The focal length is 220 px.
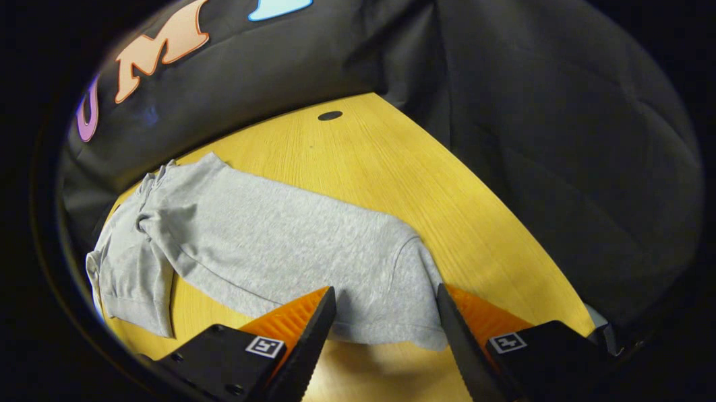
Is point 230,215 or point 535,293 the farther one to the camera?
point 230,215

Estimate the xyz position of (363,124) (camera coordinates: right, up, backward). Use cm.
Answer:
(0.7, 17.2, -40.8)

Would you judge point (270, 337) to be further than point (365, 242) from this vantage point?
No

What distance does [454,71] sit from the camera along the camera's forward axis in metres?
0.516

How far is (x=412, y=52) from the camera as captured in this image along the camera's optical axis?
0.514 meters

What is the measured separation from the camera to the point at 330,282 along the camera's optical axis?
173 mm

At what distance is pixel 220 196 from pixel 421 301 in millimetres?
313

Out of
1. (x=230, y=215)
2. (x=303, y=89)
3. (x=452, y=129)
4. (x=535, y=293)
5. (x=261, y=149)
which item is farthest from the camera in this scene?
(x=452, y=129)

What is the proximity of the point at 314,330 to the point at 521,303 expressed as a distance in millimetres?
159

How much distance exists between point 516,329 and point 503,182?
619mm

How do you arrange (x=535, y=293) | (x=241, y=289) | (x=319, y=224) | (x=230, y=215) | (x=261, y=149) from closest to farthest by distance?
(x=535, y=293), (x=241, y=289), (x=319, y=224), (x=230, y=215), (x=261, y=149)

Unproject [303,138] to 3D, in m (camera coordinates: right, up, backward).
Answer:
(-0.110, 0.140, -0.406)

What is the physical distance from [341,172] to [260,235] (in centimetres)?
14.3

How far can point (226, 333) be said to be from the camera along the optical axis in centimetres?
6.6

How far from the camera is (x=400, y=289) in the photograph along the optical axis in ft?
0.496

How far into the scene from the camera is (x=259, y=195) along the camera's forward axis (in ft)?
0.895

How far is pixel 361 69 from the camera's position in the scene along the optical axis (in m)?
0.529

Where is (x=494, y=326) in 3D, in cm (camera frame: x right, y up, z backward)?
(6.3, -7.0, -7.2)

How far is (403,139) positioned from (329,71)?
380mm

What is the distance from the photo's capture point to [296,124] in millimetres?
473

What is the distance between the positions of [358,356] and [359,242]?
11.7 cm

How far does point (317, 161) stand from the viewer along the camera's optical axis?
0.328 meters

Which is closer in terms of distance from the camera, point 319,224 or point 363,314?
point 363,314
